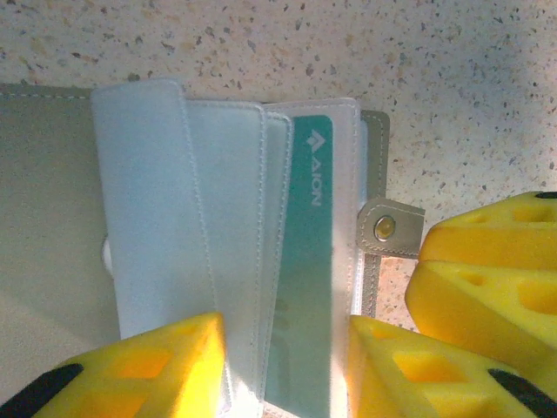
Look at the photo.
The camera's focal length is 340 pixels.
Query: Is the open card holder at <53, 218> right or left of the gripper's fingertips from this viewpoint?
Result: left
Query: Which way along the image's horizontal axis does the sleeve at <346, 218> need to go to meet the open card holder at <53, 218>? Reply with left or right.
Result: left
